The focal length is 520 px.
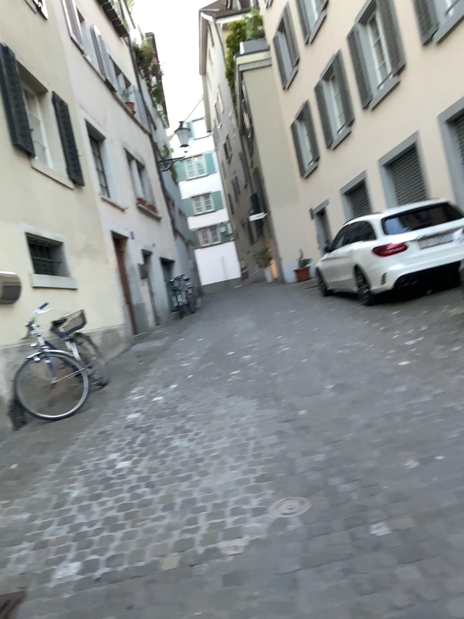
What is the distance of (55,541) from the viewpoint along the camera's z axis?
259cm

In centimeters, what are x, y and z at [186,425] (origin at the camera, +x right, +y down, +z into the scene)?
(-34, 94, 394)

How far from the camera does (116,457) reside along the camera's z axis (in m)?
3.55

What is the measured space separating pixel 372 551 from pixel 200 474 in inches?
48.9

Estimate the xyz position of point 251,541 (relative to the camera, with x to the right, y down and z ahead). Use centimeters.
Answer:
(9, 102, 221)

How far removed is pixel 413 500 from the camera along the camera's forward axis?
2.26 m

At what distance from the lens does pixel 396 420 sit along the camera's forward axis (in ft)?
10.4

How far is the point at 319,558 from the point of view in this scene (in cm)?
201

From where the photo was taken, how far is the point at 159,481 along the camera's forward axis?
301cm

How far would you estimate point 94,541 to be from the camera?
2502 millimetres

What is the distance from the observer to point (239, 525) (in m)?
2.36

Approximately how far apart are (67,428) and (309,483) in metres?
2.62

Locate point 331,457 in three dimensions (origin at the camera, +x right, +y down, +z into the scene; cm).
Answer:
(56, 86, 287)

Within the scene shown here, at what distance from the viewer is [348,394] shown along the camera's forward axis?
387cm

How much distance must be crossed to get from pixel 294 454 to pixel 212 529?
2.62 ft
